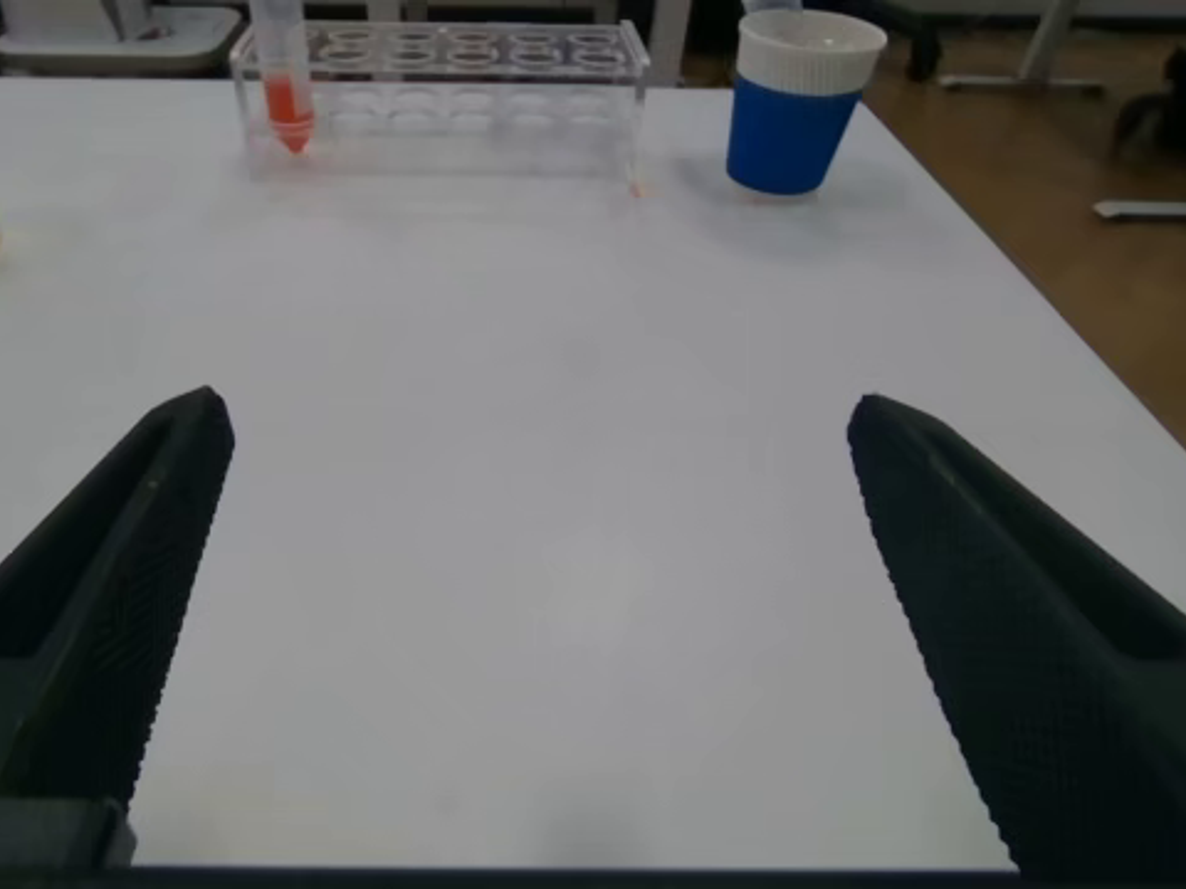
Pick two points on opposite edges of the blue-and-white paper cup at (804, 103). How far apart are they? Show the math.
Actual size ~ 6.4 cm
Opposite edges: (735, 97), (853, 108)
Size in the image = sqrt((853 - 735)**2 + (108 - 97)**2) = 119 px
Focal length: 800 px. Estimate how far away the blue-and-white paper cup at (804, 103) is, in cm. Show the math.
Depth = focal length * actual size / size in the image = 800 * 6.4 / 119 = 43.0 cm
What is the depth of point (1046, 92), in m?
2.68
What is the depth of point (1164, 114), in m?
2.33
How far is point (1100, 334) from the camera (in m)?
1.65
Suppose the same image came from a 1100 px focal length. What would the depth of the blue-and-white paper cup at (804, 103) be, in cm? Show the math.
Depth = focal length * actual size / size in the image = 1100 * 6.4 / 119 = 59.2 cm
